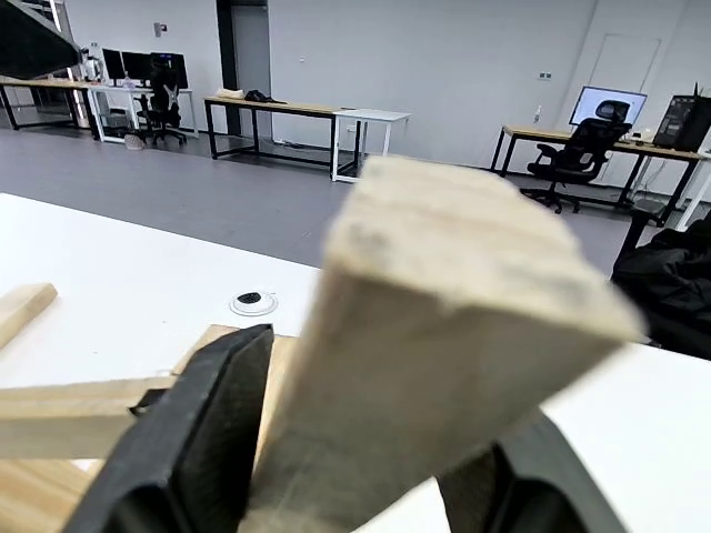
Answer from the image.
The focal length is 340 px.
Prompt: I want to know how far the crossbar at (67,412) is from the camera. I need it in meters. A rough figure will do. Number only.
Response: 0.14

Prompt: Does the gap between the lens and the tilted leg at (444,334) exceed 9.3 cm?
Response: No.

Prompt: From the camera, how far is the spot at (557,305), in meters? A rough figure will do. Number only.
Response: 0.05

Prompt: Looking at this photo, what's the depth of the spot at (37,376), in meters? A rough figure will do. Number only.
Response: 0.30

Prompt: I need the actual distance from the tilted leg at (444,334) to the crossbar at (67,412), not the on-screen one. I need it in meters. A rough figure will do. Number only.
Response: 0.17

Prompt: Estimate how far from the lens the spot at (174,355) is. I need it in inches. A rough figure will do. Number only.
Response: 13

